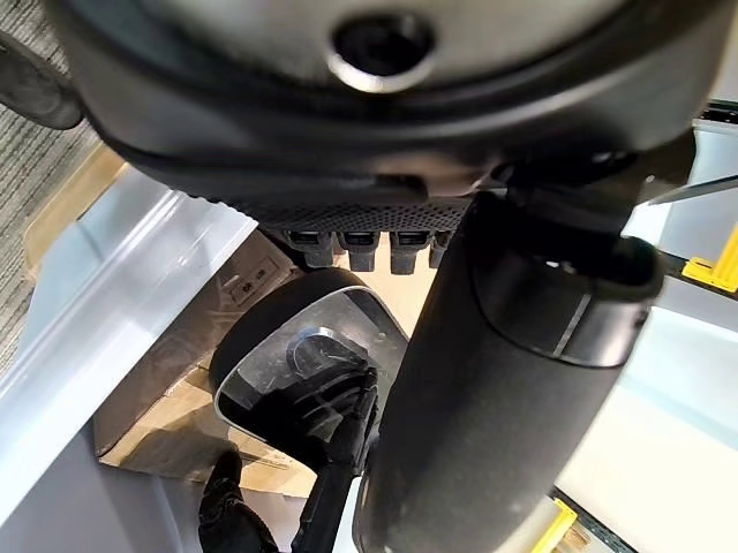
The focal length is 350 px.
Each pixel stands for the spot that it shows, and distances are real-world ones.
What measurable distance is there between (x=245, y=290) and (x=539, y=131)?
0.817 ft

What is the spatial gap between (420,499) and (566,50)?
0.089 meters

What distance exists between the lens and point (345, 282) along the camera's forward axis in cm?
22.3

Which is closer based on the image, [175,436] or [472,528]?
[472,528]

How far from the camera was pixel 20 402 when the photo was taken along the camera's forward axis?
0.428 ft

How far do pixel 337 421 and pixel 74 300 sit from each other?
17.6 centimetres

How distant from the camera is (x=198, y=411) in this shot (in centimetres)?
26.2

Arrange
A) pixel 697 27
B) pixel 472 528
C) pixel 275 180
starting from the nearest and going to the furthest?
pixel 697 27
pixel 275 180
pixel 472 528

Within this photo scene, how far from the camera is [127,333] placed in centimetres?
13.8

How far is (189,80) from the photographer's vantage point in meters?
0.046

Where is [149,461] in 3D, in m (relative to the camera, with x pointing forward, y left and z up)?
(0.255, 0.173, -0.125)

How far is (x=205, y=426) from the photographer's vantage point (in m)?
0.273

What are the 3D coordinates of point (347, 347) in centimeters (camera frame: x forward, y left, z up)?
(25.5, 2.8, -4.1)

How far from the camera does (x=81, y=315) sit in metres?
0.134

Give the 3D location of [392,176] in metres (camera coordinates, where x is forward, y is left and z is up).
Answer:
(0.060, -0.001, 0.020)

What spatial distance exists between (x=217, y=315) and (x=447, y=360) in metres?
0.234

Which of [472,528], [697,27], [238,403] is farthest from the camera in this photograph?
[238,403]

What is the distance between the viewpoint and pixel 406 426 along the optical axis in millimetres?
80

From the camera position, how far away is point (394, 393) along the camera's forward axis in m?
0.084

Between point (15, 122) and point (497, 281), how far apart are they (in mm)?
824

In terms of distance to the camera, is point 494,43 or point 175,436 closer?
point 494,43

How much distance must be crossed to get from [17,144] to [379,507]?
80.7 cm

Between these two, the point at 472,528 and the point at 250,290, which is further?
the point at 250,290
